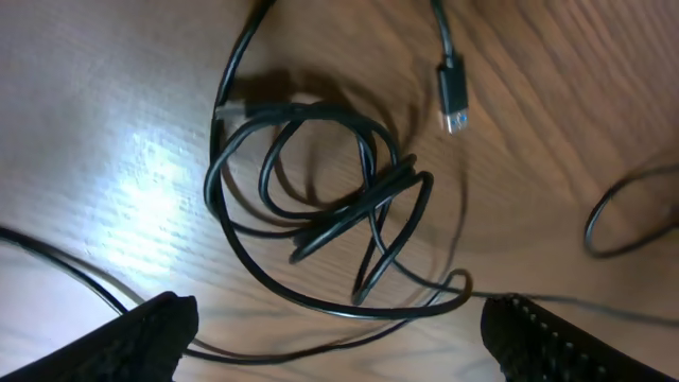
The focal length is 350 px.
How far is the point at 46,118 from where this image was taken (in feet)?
0.490

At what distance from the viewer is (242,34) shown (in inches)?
5.99

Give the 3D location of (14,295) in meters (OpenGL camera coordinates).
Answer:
(-0.183, -0.058, -0.191)

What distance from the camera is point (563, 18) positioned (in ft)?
0.628

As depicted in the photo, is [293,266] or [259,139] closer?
[259,139]

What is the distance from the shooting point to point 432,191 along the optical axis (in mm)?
233

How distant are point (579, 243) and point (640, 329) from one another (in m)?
0.276

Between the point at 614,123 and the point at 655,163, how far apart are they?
0.078 m

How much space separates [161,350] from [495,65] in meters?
0.206

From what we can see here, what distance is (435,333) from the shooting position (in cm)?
33.0

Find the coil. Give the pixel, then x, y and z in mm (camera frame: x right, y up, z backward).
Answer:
(317, 202), at (-15, -7, -212)

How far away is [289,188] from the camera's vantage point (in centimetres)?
20.2

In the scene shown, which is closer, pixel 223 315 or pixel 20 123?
pixel 20 123

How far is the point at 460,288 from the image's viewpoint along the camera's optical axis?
30.0 centimetres

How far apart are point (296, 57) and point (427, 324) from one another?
26.0 centimetres

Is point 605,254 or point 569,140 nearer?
point 569,140

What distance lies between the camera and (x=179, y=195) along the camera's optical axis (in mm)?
185

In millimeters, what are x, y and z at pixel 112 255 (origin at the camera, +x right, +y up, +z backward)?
(-130, -36, -194)
